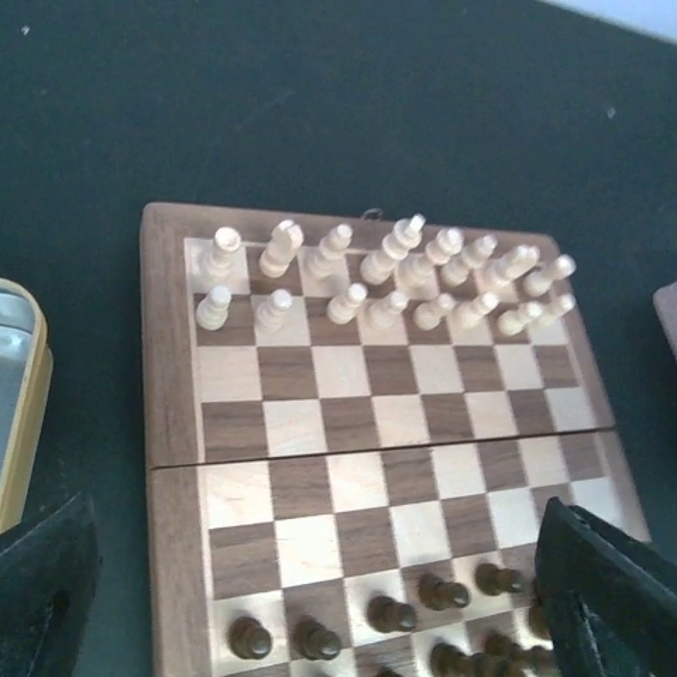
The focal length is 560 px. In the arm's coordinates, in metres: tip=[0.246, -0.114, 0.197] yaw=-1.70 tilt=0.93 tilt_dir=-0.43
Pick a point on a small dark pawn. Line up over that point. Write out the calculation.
Small dark pawn: pixel (388, 614)
Spot straight below the gripper: (178, 568)
Offset right in the picture ≈ 0.092 m
Offset up in the picture ≈ -0.017 m
Picture right, in the arm's axes = (cos(yaw), sin(yaw)) = (cos(-1.70), sin(-1.70)) = (-0.129, -0.992)
Picture up, in the arm's axes = (-sin(yaw), cos(yaw)) = (0.992, -0.129)
Move = offset right · picture right + offset up · picture up = 0.092 · (-0.129, -0.992) + (-0.017) · (0.992, -0.129) = (-0.029, -0.089) m
Target = tip + move = (0.246, -0.114) + (-0.029, -0.089) = (0.217, -0.203) m
Distance to move = √((-0.029)² + (-0.089)²) = 0.094 m
Lined up before the move (within 0.02 m)? 0.094 ≥ 0.02, so no
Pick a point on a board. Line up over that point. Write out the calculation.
Board: pixel (332, 461)
Spot straight below the gripper: (178, 568)
Offset right in the picture ≈ 0.071 m
Offset up in the picture ≈ 0.053 m
Picture right, in the arm's axes = (cos(yaw), sin(yaw)) = (cos(-1.70), sin(-1.70)) = (-0.129, -0.992)
Picture up, in the arm's axes = (-sin(yaw), cos(yaw)) = (0.992, -0.129)
Move = offset right · picture right + offset up · picture up = 0.071 · (-0.129, -0.992) + 0.053 · (0.992, -0.129) = (0.043, -0.077) m
Target = tip + move = (0.246, -0.114) + (0.043, -0.077) = (0.289, -0.191) m
Distance to move = √(0.043² + (-0.077)²) = 0.088 m
Lined up before the move (within 0.02 m)? 0.088 ≥ 0.02, so no
